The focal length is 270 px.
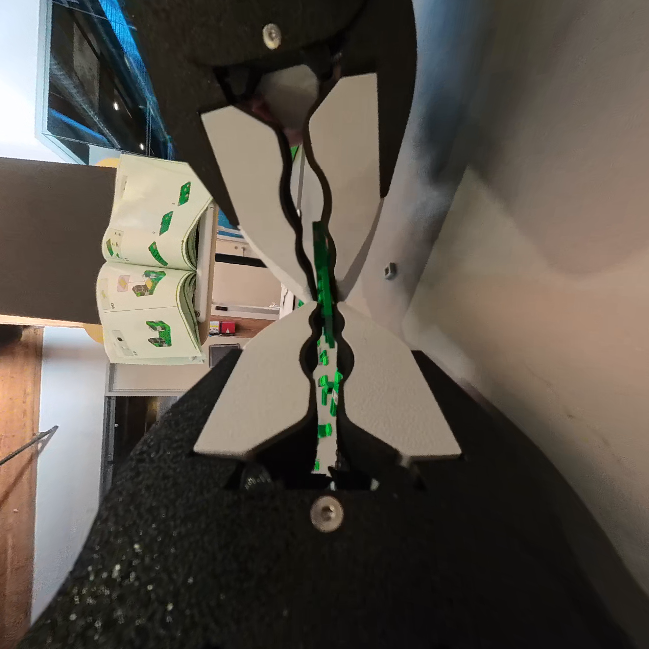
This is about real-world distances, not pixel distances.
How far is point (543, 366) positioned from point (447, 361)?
0.039m

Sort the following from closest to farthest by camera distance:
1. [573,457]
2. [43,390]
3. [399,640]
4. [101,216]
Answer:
[399,640], [573,457], [101,216], [43,390]

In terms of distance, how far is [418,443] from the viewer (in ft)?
0.216

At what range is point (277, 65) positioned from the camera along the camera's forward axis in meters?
0.099

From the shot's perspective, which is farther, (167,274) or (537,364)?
(167,274)

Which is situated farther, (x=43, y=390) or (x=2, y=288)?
(x=43, y=390)

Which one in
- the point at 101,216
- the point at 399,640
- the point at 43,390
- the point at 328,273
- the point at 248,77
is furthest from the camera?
the point at 43,390

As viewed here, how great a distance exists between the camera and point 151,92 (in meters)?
4.119

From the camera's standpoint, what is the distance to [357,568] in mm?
43

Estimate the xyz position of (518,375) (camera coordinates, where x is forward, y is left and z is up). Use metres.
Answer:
(0.087, -0.062, -0.016)

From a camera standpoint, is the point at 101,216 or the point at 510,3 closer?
the point at 510,3

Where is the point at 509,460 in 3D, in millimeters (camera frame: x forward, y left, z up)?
(62, -42, -31)

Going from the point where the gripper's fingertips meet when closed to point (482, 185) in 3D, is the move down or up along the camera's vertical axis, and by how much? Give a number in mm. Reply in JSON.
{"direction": "up", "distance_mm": 45}

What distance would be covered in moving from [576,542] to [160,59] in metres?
0.189

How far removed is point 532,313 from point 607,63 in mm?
66

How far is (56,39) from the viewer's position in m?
2.826

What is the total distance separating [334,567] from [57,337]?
14.756 ft

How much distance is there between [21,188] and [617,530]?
804mm

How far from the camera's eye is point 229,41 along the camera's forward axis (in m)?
0.088

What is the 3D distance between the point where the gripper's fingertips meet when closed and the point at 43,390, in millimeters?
4613

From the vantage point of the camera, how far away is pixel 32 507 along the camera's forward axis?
10.738 ft

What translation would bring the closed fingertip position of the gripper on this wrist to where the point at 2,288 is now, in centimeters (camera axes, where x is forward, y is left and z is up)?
(35.9, 59.6, 5.8)

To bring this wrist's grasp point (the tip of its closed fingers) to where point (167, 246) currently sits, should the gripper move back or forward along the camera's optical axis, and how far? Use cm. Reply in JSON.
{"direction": "forward", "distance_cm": 30.4}

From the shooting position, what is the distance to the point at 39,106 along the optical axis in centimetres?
205.7

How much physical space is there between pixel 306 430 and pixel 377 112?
4.40 inches

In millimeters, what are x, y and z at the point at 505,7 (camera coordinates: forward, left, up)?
(101, -67, 118)

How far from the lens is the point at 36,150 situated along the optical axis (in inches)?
86.84
